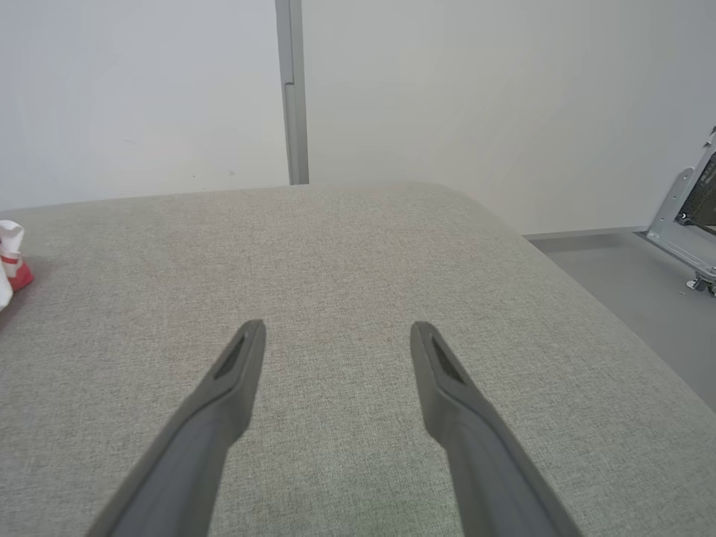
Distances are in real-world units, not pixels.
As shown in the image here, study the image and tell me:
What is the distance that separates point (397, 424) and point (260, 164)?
54.1 centimetres

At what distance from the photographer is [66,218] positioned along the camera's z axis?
348 mm

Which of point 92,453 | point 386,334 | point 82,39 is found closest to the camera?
point 92,453

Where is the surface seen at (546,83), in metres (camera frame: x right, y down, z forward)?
(0.343, -0.338, 0.683)

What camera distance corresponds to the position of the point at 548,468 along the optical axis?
0.18 meters

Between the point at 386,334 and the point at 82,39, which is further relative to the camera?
the point at 82,39

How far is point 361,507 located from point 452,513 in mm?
40

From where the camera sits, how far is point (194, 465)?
67 mm

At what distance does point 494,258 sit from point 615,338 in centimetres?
10.9

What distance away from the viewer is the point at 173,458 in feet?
0.21

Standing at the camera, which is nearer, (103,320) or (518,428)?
(518,428)

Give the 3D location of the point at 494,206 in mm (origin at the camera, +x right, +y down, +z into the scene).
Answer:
(299, -137, 830)

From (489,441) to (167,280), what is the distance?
0.866ft

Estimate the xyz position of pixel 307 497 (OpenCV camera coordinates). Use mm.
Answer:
(-23, 105, 165)

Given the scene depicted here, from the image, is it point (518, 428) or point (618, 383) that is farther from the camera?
point (618, 383)

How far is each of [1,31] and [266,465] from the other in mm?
648

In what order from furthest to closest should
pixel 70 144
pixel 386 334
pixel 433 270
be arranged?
pixel 70 144 → pixel 433 270 → pixel 386 334

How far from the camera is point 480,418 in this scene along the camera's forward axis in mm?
75

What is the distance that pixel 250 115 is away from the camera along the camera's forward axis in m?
0.58

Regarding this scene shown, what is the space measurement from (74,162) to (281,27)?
1.274ft

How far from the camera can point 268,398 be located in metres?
0.20

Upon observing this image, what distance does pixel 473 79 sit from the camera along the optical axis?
2.142 ft

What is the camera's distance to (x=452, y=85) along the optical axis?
2.136 ft
